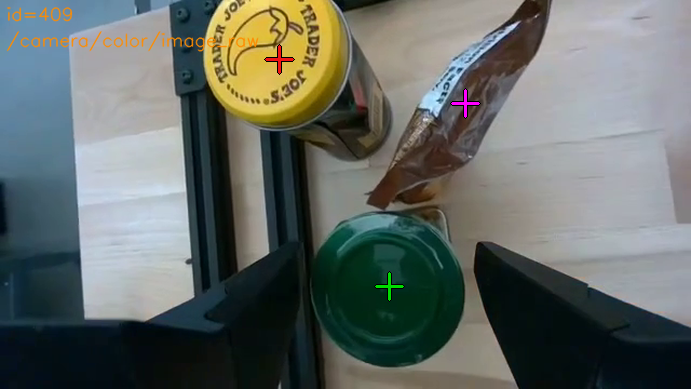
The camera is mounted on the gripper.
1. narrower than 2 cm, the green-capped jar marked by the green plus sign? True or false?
false
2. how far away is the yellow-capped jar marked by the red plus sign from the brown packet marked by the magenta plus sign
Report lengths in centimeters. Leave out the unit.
5.8
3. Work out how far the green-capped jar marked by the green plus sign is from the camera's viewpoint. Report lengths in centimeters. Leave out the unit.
9.8
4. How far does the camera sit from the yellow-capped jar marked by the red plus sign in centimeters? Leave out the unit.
10.8
